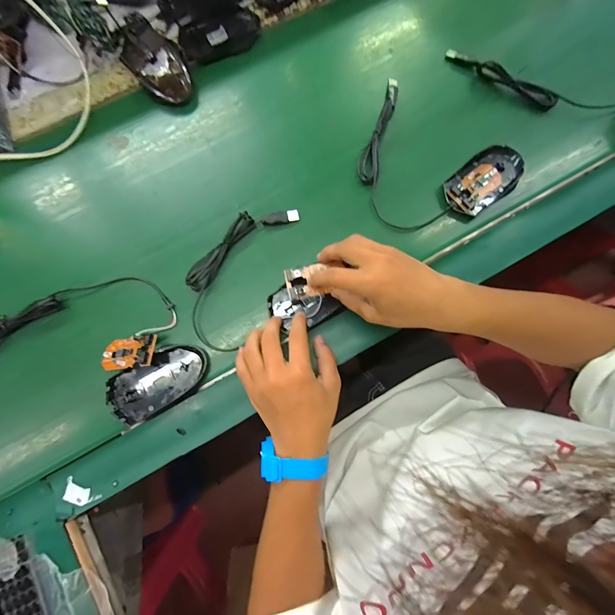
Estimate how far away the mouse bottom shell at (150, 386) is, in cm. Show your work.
Edges: (112, 410), (206, 355)
Real span ≈ 12.3 cm
Span in pixels = √((206 - 112)² + (410 - 355)²) = 109 px
Focal length ≈ 310 px
Distance = focal length · real span / span in pixels = 310 · 12.3 / 109 = 35.0 cm
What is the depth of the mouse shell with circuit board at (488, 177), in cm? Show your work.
Edges: (448, 205), (520, 154)
Real span ≈ 11.2 cm
Span in pixels = √((520 - 448)² + (205 - 154)²) = 88 px
Distance = focal length · real span / span in pixels = 310 · 11.2 / 88 = 39.5 cm
